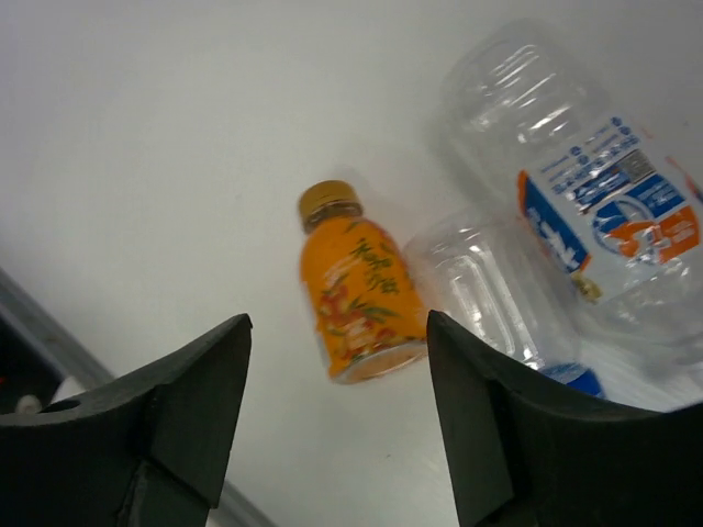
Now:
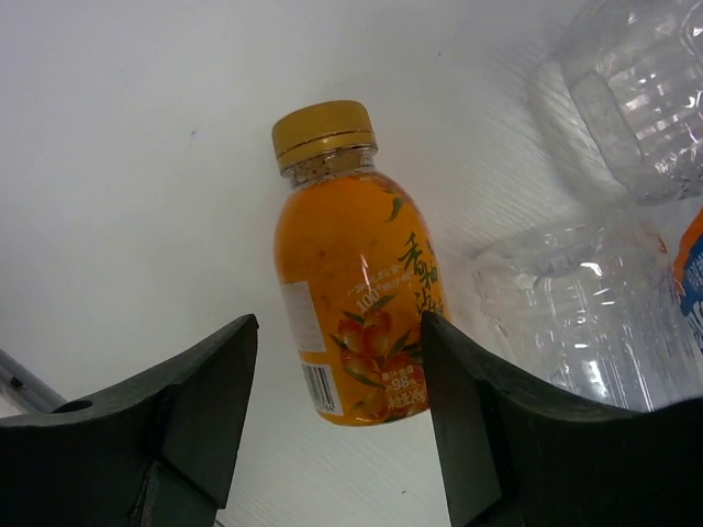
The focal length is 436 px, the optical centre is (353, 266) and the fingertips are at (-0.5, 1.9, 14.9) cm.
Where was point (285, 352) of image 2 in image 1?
[302, 332]
